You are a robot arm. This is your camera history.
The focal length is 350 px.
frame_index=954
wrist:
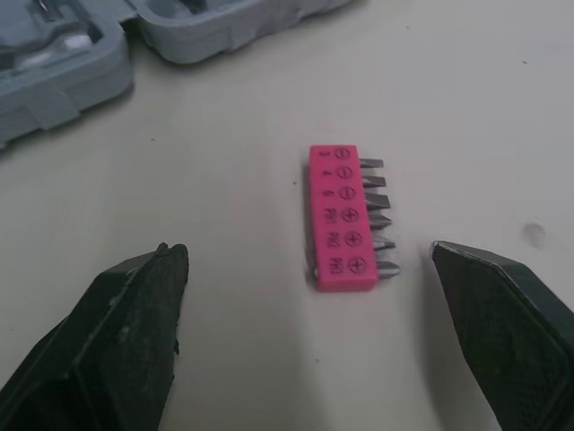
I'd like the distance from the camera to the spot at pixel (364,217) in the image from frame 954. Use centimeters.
9.8
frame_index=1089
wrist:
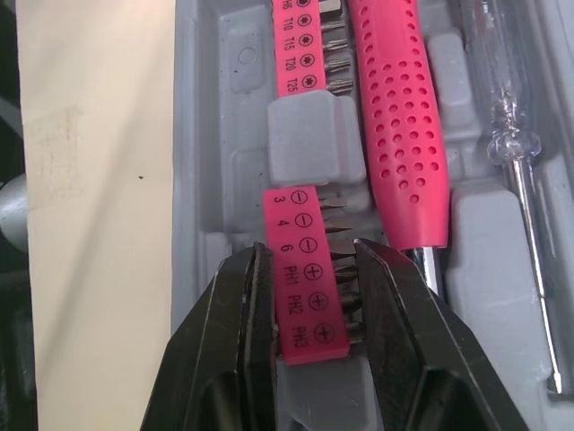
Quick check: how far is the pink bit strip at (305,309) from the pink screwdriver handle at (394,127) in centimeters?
5.7
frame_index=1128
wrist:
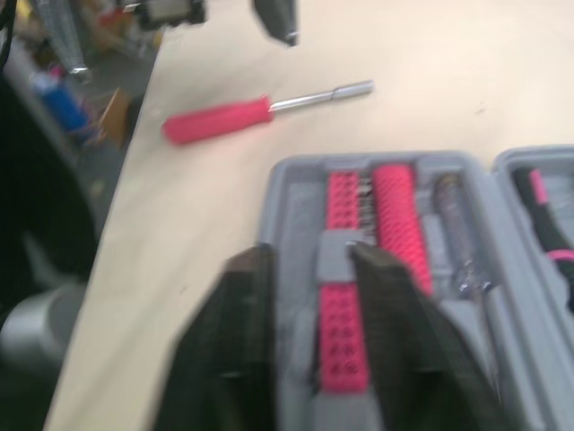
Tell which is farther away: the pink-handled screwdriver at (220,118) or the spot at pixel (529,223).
pink-handled screwdriver at (220,118)
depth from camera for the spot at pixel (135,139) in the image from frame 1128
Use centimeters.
29.0
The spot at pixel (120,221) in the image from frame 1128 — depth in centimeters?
22.6
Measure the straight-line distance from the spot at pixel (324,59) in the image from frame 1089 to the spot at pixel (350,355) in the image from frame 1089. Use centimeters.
9.2
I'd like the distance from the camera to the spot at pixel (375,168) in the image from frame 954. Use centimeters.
11.4
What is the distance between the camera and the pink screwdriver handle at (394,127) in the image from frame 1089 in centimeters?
10.3
